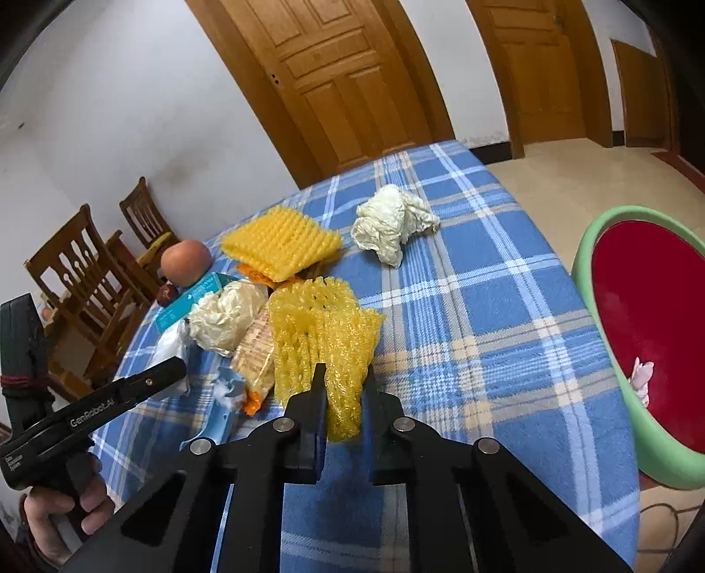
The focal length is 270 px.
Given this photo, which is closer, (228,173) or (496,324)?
(496,324)

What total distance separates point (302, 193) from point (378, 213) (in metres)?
0.25

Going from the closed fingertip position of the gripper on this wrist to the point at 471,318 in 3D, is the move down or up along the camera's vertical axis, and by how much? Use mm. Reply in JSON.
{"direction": "up", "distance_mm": 27}

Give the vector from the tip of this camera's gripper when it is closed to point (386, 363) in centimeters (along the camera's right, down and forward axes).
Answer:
(2.1, -0.3, 1.5)

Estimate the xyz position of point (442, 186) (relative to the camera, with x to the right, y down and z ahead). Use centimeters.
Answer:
(9.4, -11.3, 24.1)

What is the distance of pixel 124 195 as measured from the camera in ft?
4.72

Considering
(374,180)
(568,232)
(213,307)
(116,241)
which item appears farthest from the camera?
(116,241)

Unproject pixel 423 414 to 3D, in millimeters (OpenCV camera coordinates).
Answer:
(36, 53, 117)

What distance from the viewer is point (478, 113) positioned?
1.11 metres

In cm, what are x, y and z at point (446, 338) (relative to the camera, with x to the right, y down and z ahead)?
(5.4, 2.0, 13.9)

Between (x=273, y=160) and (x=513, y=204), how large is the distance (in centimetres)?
153.3

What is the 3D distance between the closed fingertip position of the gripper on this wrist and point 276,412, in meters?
0.06

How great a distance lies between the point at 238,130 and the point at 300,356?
5.323ft

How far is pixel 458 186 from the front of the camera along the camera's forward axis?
0.756 feet

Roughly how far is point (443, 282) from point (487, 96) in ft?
5.15

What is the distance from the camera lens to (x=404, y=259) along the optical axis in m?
0.19

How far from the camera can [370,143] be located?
151.8 cm

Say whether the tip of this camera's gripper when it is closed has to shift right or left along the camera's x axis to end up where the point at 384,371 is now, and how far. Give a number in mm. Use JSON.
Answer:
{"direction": "right", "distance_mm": 19}

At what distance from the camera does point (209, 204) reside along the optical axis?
5.238ft

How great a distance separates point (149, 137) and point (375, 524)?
6.709 feet

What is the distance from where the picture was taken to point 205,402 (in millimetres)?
182

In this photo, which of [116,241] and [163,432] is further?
[116,241]

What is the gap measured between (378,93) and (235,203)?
1.15m

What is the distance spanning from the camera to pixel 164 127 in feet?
3.76

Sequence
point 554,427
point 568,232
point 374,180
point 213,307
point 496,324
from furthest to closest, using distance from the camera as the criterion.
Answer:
point 568,232 → point 374,180 → point 213,307 → point 496,324 → point 554,427

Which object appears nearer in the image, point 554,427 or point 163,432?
point 554,427

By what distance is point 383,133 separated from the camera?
1.46 metres
